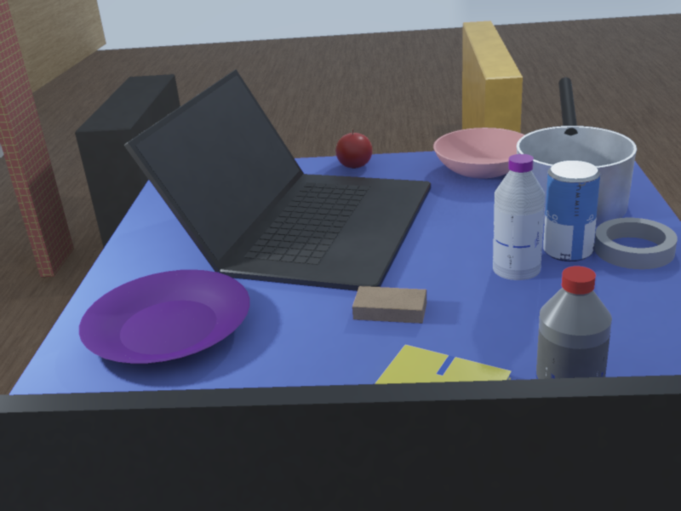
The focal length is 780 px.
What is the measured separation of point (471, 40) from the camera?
2768 millimetres

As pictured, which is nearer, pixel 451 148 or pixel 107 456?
pixel 107 456

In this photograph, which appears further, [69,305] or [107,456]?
[69,305]

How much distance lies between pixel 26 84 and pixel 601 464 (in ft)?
7.80

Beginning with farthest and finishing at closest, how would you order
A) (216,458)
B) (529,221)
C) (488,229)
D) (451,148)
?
(451,148), (488,229), (529,221), (216,458)

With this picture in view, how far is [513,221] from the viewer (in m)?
0.98

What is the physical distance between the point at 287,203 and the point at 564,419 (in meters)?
0.78

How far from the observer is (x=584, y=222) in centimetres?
101.9

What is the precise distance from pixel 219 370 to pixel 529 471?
0.43 m

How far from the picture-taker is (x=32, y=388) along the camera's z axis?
890 mm

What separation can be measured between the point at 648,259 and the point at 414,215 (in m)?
0.34

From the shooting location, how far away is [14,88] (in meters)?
2.41

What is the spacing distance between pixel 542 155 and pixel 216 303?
58.2 cm

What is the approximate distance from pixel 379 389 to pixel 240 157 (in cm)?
73.8

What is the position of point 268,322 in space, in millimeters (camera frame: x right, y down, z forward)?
(-90, 84, 975)

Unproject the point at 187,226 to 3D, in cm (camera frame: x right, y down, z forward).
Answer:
(-20.7, -3.9, 105.8)

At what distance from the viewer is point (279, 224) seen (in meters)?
1.19

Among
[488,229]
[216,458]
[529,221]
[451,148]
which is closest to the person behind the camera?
[216,458]

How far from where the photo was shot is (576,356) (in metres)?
0.73

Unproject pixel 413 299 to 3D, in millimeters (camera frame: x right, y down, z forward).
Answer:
(90, 54, 959)

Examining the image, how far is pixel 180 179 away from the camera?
1080 millimetres

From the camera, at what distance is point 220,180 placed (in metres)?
1.15
